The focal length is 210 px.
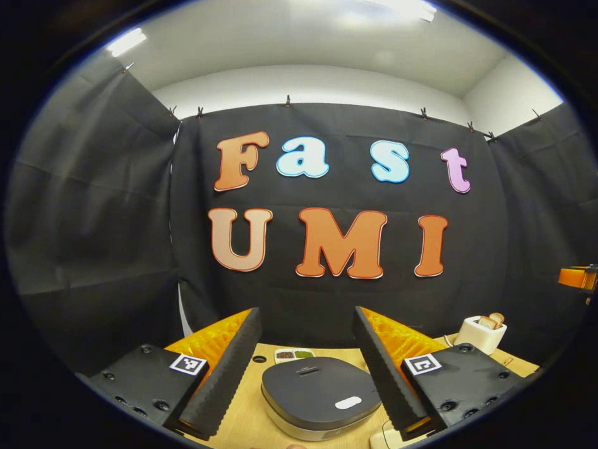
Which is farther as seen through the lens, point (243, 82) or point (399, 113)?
point (243, 82)

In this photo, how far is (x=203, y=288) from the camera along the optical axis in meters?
0.925

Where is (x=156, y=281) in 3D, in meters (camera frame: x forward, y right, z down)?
(0.730, -0.658, 0.289)

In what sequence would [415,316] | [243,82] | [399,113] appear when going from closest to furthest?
1. [415,316]
2. [399,113]
3. [243,82]

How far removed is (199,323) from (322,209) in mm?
955

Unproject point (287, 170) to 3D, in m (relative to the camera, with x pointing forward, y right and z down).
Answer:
(0.853, -0.050, -0.268)

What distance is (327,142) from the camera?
853 millimetres

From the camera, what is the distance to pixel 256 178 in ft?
2.847

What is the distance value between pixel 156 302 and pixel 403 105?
174.8cm

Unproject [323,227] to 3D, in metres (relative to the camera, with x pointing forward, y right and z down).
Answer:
(0.795, 0.098, 0.013)

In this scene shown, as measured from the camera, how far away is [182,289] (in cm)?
89.1

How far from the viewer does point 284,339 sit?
31.42 inches

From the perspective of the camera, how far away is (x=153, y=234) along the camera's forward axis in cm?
76.4

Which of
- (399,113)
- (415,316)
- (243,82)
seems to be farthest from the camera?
(243,82)

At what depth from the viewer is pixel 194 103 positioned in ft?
3.200

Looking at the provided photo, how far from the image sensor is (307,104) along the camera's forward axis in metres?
0.896

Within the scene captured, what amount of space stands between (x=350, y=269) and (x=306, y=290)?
0.683 feet

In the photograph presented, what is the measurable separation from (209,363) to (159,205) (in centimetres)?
101.6

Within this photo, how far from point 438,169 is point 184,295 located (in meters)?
1.484

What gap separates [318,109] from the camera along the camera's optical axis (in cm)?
88.5

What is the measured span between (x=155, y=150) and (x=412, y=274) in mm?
1397

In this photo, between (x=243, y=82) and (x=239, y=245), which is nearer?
(x=239, y=245)

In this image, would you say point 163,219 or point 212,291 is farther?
point 212,291
